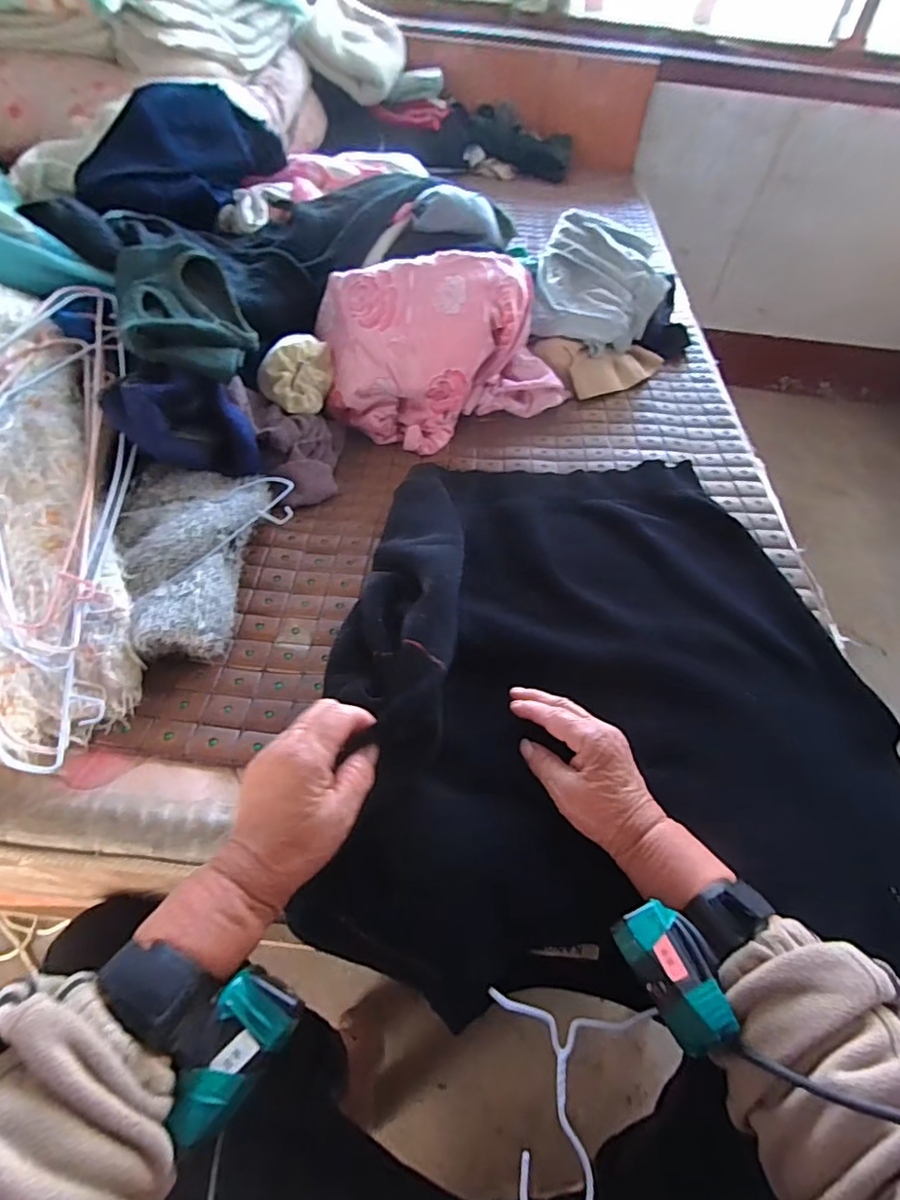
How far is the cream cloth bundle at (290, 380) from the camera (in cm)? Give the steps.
Opposite edges: (295, 334), (295, 415)
Actual span ≈ 10.4 cm
Span in the image = 415 − 334 = 81 px
Focal length ≈ 560 px
Depth = focal length × actual span ÷ span in the image = 560 × 10.4 ÷ 81 = 71.9 cm
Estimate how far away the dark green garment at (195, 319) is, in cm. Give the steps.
Opposite edges: (119, 333), (258, 334)
Actual span ≈ 15.1 cm
Span in the image = √((258 − 119)² + (334 − 333)²) = 139 px
Depth = focal length × actual span ÷ span in the image = 560 × 15.1 ÷ 139 = 60.8 cm
